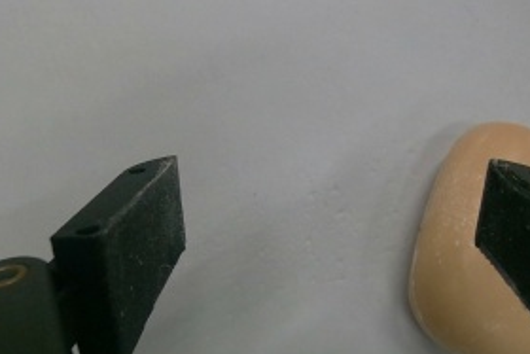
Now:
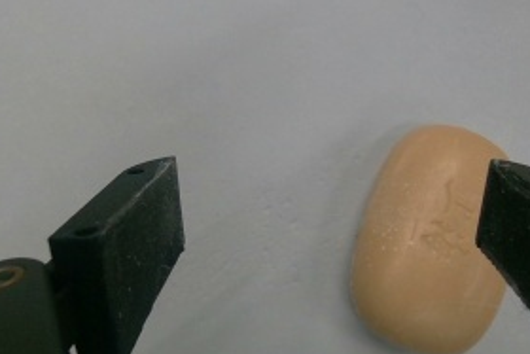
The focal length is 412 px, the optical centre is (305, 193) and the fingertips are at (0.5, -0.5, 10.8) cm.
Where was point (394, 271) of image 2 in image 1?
[470, 270]
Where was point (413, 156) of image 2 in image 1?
[477, 152]
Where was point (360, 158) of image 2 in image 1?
[414, 152]
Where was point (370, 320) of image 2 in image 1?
[436, 328]
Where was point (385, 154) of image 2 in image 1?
[444, 150]
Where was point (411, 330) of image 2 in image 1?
[487, 341]
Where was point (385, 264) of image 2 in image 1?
[458, 261]
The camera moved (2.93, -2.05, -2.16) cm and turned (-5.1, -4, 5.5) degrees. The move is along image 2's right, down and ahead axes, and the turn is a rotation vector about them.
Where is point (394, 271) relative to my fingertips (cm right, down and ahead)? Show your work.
Match in image 1: (470, 270)
Lens distortion: small
Corrected for the turn = (470, 270) rotated by (5.1, 4, -5.5) degrees = (507, 217)
Parallax in x = 507 - 394 = 113 px
Pixels from centre = 507 - 305 = 202 px
Depth = (focal length * move right - pixels from centre * move ahead) / parallax = (412 * 2.93 - 202 * (-2.16)) / 113 = (1207.16 - (-436.32)) / 113 = 1643.48 / 113 = 14.5 cm
Right of the camera = (x - centre x) * depth / focal length = (394 - 305) * 14.5 / 412 = 3.1 cm
Down from the camera = (y - centre y) * depth / focal length = (271 - 193) * 14.5 / 412 = 2.7 cm
From the fingertips = (right, down, depth) - fingertips = (3.1, 2.7, 14.5) - (0.5, -0.5, 10.8) = (2.6, 3.2, 3.7) cm
Would closing now pinch that exact spot? no
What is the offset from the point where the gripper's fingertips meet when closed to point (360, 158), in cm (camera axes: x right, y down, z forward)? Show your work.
Match in image 1: (414, 152)
Lens distortion: small
Corrected for the turn = (414, 152) rotated by (5.1, 4, -5.5) degrees = (441, 101)
Parallax in x = 441 - 360 = 81 px
Pixels from centre = 441 - 305 = 136 px
Depth = (focal length * move right - pixels from centre * move ahead) / parallax = (412 * 2.93 - 136 * (-2.16)) / 81 = (1207.16 - (-293.76)) / 81 = 1500.92 / 81 = 18.5 cm
Right of the camera = (x - centre x) * depth / focal length = (360 - 305) * 18.5 / 412 = 2.5 cm
Down from the camera = (y - centre y) * depth / focal length = (158 - 193) * 18.5 / 412 = -1.6 cm
From the fingertips = (right, down, depth) - fingertips = (2.5, -1.6, 18.5) - (0.5, -0.5, 10.8) = (2.0, -1.1, 7.7) cm
Would closing now pinch that exact spot? no
